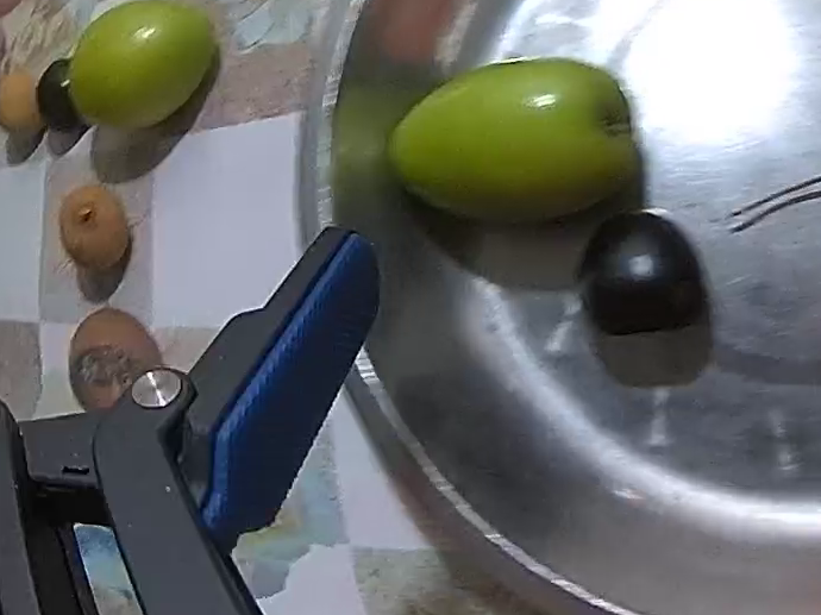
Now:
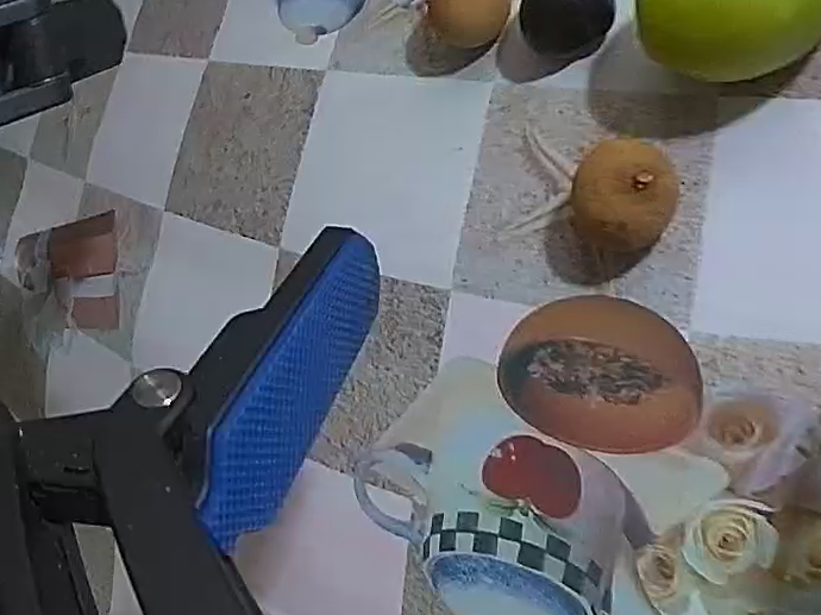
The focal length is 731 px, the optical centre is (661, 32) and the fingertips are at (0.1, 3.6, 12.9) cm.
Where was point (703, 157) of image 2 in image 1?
[149, 190]
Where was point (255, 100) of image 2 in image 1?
out of view
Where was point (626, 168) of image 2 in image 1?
[75, 206]
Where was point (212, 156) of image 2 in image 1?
out of view
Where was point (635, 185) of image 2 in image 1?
[81, 218]
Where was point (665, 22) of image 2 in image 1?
[81, 93]
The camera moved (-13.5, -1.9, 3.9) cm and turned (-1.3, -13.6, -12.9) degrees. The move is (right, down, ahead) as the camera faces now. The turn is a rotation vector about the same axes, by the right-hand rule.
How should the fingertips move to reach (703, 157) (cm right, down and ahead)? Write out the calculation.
Match in image 1: (149, 190)
Lens distortion: too large to triangulate
Depth ≈ 18.6 cm
Right of the camera = (x - centre x) * depth / focal length = (703 - 661) * 18.6 / 731 = 1.1 cm
Down from the camera = (y - centre y) * depth / focal length = (157 - 32) * 18.6 / 731 = 3.2 cm
From the fingertips = (right, down, depth) - fingertips = (1.1, 3.2, 18.6) - (0.1, 3.6, 12.9) = (1.0, -0.4, 5.7) cm
Between the fingers? no
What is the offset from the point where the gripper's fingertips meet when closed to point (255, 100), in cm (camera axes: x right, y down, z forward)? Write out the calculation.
Match in image 1: out of view, so can't triangulate
Depth ≈ 23.2 cm
Right of the camera ≈ -14.6 cm
Down from the camera ≈ 2.5 cm
From the fingertips = (right, down, depth) - fingertips = (-14.6, 2.5, 23.2) - (0.1, 3.6, 12.9) = (-14.7, -1.1, 10.3) cm
Between the fingers? no
